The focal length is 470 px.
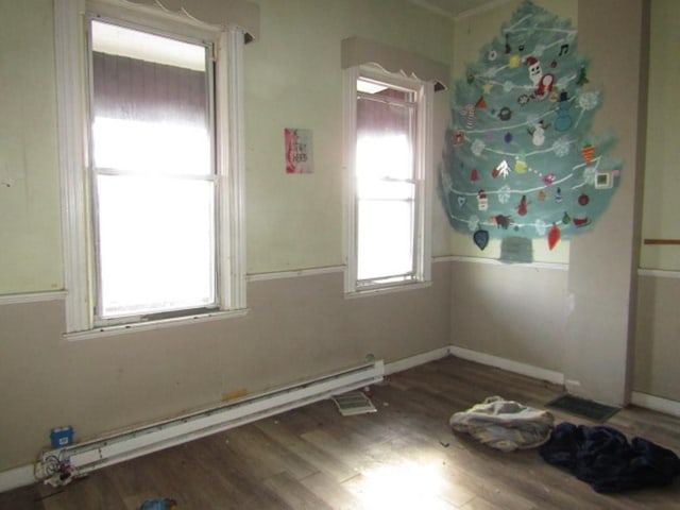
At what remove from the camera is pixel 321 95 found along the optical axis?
326cm

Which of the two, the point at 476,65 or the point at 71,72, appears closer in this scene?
the point at 71,72

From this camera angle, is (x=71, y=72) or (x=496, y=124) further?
(x=496, y=124)

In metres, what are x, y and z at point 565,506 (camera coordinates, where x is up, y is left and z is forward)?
(-1.14, -1.03, 2.15)

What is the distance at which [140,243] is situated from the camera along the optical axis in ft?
8.64

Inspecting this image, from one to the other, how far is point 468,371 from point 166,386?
94.2 inches

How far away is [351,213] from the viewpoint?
3.48 meters

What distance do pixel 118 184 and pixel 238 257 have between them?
0.78m

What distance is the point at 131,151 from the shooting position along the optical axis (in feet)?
8.40

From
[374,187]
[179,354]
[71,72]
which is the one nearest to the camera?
[71,72]

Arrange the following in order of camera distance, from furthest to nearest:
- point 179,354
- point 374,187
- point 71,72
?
point 374,187 > point 179,354 > point 71,72

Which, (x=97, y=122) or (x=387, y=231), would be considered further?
(x=387, y=231)

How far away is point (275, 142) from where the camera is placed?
9.98 feet

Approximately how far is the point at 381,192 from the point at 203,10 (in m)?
1.82

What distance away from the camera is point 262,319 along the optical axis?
305cm

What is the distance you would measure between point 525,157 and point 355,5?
1.72 meters

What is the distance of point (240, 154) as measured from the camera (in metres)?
2.87

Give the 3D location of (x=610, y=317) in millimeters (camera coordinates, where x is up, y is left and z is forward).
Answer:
(-420, -1828, 3195)

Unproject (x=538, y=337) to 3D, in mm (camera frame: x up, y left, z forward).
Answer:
(-650, -1563, 3729)

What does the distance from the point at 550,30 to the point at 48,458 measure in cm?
415

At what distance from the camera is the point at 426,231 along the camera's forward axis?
4051mm

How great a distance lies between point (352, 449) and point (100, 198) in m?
1.92

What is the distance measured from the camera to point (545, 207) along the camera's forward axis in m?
3.60
